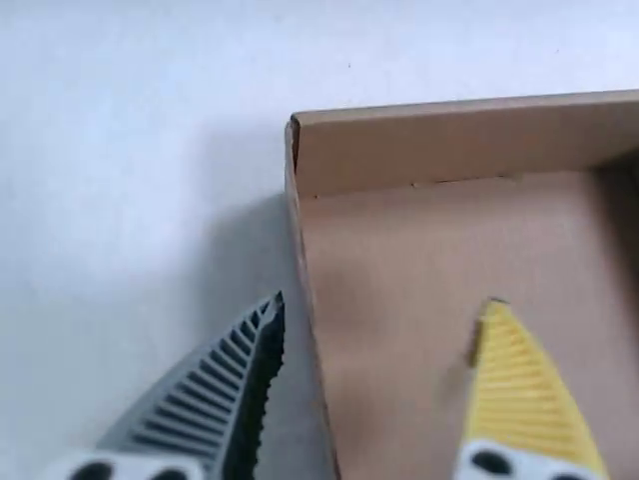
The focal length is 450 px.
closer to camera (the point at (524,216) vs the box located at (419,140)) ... the box located at (419,140)
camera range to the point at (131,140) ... 19 centimeters
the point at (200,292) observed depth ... 17 centimeters
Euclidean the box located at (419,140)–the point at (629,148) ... 11 centimeters
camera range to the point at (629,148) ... 19 centimeters
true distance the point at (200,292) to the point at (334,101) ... 11 centimeters
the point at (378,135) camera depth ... 14 centimeters
